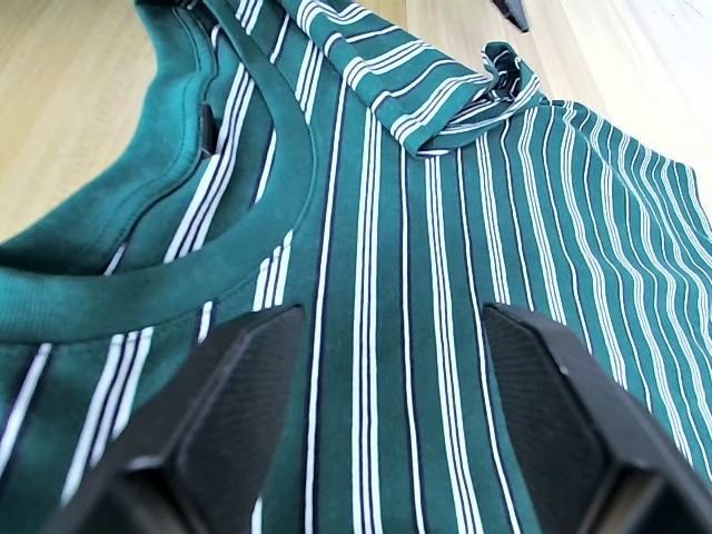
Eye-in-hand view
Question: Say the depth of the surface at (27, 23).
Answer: 0.139 metres, roughly.

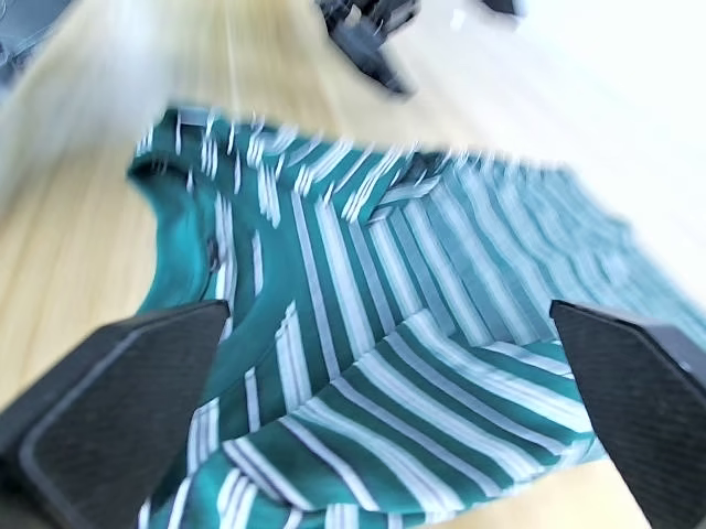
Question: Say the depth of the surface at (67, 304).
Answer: 0.158 metres, roughly.

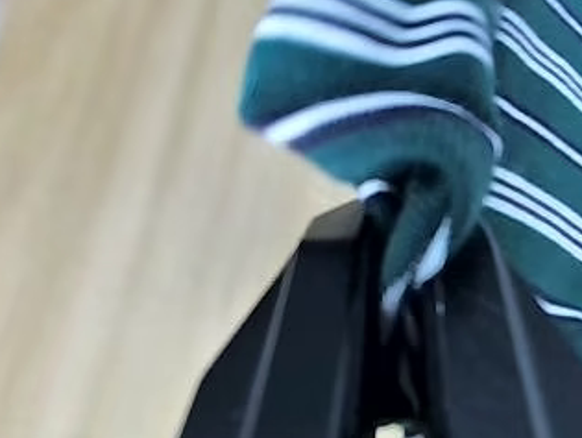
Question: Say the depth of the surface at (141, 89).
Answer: 0.158 metres, roughly.

